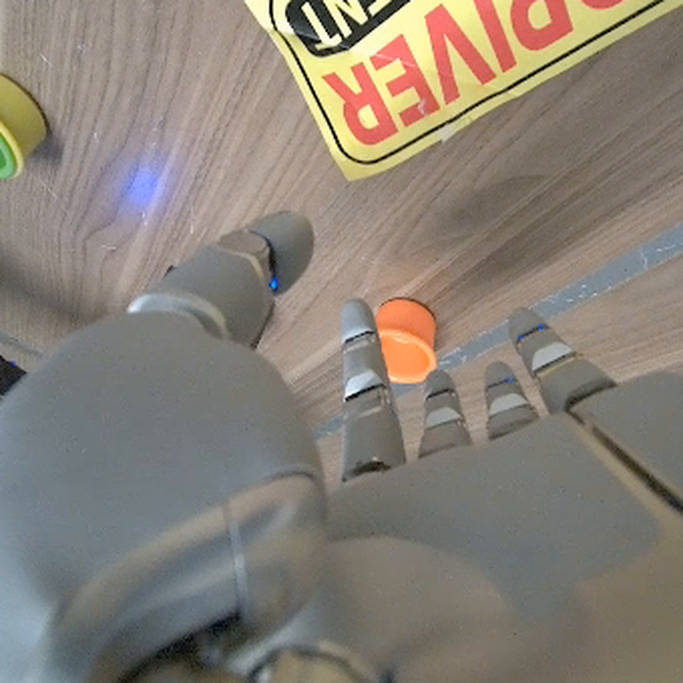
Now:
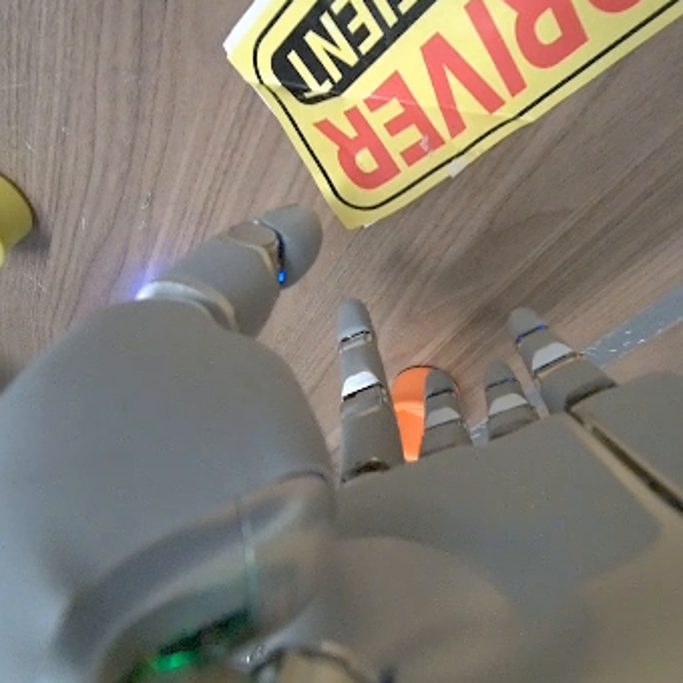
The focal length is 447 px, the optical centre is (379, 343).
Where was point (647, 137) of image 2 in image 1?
[616, 122]
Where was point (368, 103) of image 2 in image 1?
[373, 61]
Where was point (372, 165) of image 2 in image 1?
[373, 122]
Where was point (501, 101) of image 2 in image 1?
[492, 74]
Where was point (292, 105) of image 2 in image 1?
[303, 55]
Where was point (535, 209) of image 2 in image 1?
[514, 173]
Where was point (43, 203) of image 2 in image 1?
[56, 115]
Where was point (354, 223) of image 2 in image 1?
[353, 176]
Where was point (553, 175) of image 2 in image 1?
[532, 145]
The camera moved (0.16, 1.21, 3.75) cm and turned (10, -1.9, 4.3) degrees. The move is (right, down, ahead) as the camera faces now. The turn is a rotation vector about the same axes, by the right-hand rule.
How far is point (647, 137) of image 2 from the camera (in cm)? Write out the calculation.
Same point in image 1: (616, 122)
Lens distortion: small, but non-square pixels can throw off triangulation
Depth by eye ≈ 19.2 cm
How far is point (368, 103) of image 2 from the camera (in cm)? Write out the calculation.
Same point in image 1: (373, 61)
Lens distortion: small, but non-square pixels can throw off triangulation
Depth by eye ≈ 20.2 cm
